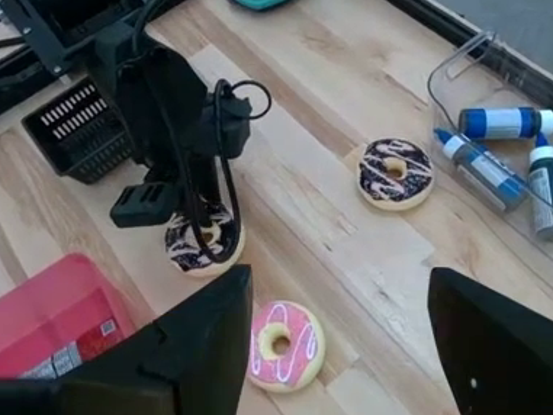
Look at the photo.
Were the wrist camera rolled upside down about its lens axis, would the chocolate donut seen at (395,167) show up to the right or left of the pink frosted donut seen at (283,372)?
left
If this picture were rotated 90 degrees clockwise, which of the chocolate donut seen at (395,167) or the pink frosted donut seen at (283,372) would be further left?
the pink frosted donut
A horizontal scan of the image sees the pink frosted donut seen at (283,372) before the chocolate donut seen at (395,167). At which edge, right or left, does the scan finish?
right
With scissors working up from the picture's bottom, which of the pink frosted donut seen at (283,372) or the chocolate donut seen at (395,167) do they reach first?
the pink frosted donut
